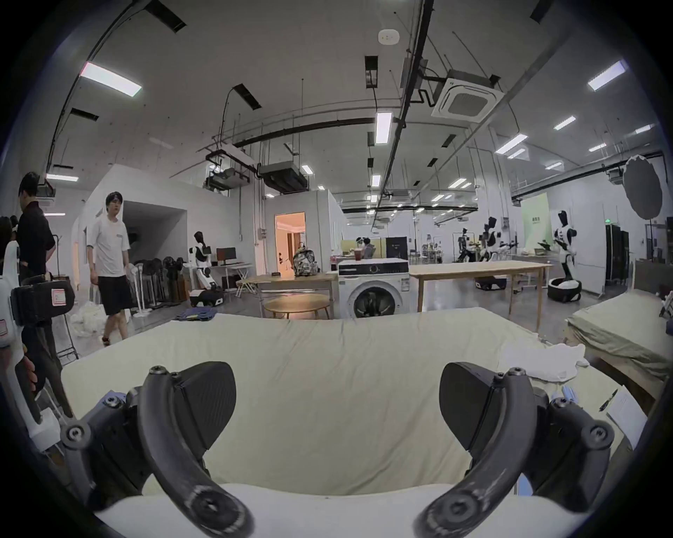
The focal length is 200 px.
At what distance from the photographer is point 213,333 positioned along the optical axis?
88.5 centimetres

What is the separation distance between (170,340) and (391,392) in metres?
1.02

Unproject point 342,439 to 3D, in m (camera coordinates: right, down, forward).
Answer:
(0.012, 0.366, 0.327)

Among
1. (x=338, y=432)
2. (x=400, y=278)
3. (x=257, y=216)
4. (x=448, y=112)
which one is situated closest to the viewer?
(x=338, y=432)

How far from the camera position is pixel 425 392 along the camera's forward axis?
441mm

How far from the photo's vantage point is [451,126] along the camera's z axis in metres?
5.07

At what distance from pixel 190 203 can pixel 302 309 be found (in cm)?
487.1

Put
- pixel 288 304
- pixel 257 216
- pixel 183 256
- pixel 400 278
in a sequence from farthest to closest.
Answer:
pixel 257 216, pixel 183 256, pixel 288 304, pixel 400 278

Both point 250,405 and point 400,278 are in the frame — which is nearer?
point 250,405

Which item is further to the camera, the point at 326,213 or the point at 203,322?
the point at 326,213

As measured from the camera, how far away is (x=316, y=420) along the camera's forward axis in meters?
0.39

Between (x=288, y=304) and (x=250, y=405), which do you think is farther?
(x=288, y=304)

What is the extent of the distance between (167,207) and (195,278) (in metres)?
2.03

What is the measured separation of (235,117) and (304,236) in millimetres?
4660

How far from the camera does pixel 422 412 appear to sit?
37.2 cm

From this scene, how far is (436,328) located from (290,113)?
6.49 meters

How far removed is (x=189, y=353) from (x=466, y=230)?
727.6cm

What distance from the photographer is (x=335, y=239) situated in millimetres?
7446

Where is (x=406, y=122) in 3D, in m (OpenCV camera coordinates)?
(2.383, -4.989, 5.306)

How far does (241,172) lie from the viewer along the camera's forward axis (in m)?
5.42

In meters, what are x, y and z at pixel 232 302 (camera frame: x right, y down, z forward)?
(-2.296, 0.744, 4.001)

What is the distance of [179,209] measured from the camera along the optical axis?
13.147 feet

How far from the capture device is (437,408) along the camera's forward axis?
37.0 cm
